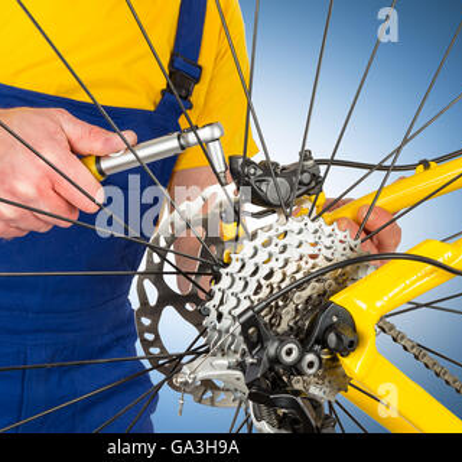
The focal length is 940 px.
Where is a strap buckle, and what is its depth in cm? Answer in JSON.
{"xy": [184, 75], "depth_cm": 96.4}
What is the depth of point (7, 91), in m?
0.869
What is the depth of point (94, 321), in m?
0.986
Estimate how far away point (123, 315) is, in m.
1.044
